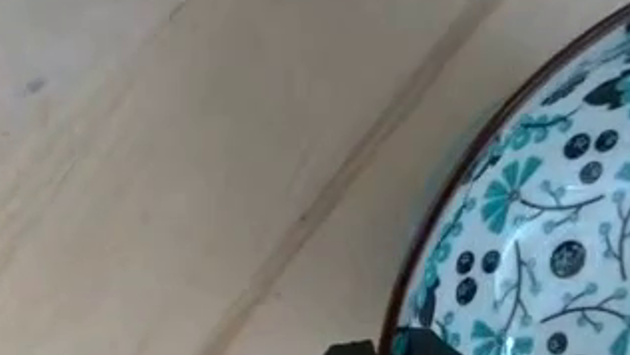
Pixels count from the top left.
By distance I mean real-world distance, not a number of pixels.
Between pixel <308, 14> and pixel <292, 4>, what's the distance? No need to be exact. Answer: 4 millimeters
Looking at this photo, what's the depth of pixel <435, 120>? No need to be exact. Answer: 147 millimeters
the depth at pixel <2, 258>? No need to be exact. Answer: 145 millimeters
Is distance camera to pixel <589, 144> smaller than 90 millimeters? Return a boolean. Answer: false
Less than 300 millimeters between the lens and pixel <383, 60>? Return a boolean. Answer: true
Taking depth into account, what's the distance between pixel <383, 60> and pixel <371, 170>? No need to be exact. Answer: 24 millimeters
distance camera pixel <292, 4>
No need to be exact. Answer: 139 millimeters
